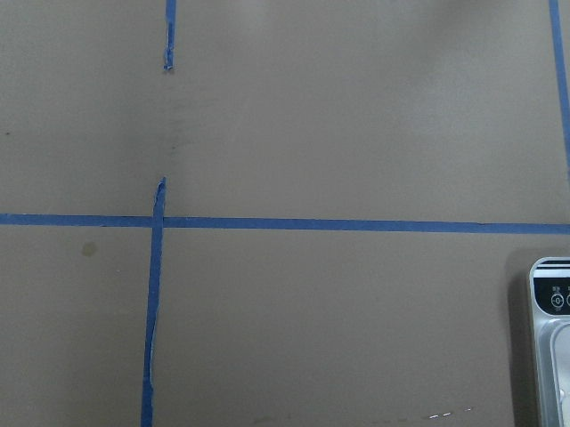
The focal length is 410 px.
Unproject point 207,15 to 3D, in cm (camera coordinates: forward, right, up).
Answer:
(41.3, -7.7, 20.0)

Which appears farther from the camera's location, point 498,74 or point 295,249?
point 498,74

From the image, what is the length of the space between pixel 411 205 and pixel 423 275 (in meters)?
0.066

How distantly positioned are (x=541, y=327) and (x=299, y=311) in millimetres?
213

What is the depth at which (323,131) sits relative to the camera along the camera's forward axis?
40.1cm

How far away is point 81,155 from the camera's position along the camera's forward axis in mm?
386

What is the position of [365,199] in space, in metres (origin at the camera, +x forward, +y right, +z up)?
(0.393, 0.076, 0.015)

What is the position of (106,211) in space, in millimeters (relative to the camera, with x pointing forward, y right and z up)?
(379, -164, 4)

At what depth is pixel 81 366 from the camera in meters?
0.358

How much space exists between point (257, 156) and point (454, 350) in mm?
255

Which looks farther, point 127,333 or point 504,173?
point 504,173

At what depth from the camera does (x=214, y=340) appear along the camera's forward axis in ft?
1.203

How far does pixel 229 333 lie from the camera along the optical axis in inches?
14.50

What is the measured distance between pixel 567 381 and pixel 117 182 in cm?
42.8

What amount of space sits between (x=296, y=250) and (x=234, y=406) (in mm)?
146

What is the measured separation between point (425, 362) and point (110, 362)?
0.278 meters

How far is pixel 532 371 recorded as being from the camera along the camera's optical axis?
37.6 centimetres

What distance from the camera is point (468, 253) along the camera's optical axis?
0.390 meters

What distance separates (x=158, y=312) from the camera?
36.8 centimetres

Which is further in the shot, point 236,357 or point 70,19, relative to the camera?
point 70,19

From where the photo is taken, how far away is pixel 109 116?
15.46 inches
